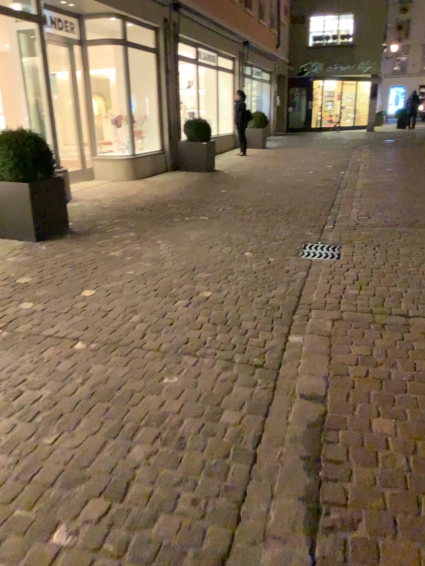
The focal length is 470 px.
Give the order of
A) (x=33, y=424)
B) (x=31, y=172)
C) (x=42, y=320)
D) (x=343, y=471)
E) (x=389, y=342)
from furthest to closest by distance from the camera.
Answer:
1. (x=31, y=172)
2. (x=42, y=320)
3. (x=389, y=342)
4. (x=33, y=424)
5. (x=343, y=471)

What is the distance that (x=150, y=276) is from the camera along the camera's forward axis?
3803 mm

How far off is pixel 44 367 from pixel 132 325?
64cm

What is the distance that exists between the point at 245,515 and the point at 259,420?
0.52 meters

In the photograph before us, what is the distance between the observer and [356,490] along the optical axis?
1.67 m

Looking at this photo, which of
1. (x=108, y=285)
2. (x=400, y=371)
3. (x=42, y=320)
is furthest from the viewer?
(x=108, y=285)

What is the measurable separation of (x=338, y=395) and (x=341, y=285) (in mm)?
1509

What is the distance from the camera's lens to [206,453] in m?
1.87

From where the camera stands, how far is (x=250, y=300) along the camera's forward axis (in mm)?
3344

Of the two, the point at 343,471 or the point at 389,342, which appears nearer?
the point at 343,471

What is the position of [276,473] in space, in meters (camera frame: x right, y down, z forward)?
(0.25, 0.74, 1.77)

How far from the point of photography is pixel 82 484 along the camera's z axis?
67.4 inches

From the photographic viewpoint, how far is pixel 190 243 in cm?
468

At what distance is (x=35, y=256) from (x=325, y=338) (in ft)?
9.03

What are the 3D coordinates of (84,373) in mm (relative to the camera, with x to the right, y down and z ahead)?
(-657, 500, 2422)

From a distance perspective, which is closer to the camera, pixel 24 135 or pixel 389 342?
pixel 389 342

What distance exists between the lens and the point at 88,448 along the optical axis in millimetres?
1889

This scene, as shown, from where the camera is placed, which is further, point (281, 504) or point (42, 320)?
point (42, 320)

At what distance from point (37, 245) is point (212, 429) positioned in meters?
3.22

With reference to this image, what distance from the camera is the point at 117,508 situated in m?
1.61

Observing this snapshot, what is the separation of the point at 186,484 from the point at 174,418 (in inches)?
15.3

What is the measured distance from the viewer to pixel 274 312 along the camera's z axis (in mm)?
3168

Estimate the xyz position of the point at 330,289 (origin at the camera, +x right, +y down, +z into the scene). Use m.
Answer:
(0.89, 0.10, 3.53)
